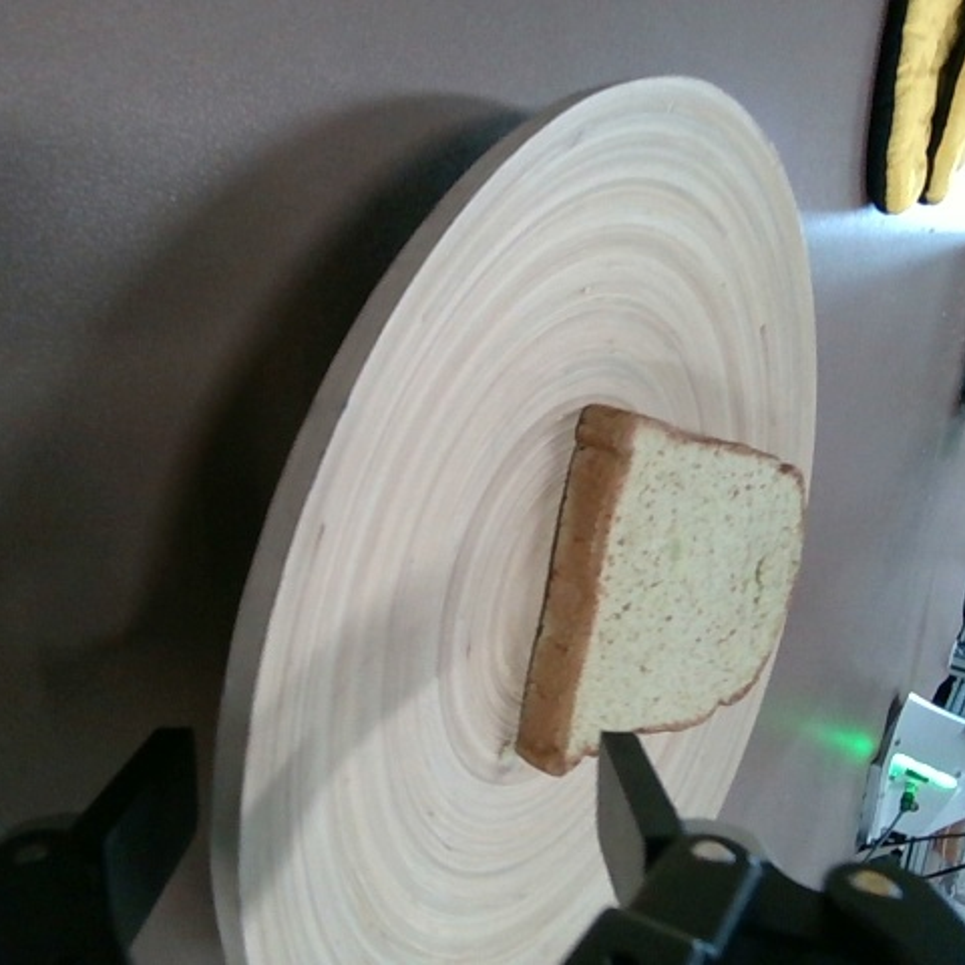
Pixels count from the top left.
The axial distance from the jaws to the bread slice located at (x=682, y=523) is 10 cm.
In the wrist camera view, aligning the jaws with the bread slice located at (x=682, y=523) takes a move of 9 cm right and 4 cm up.
